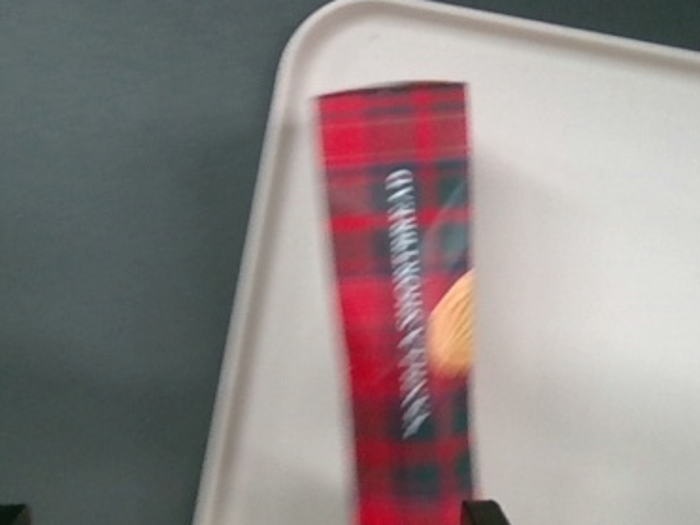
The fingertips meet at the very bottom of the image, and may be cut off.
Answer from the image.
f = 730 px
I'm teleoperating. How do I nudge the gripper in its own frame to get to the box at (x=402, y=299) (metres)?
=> right by 0.041 m, up by 0.039 m and forward by 0.040 m
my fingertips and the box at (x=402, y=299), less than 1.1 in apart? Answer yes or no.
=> no
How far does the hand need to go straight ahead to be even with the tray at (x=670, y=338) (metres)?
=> 0.127 m
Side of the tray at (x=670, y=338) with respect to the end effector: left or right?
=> right
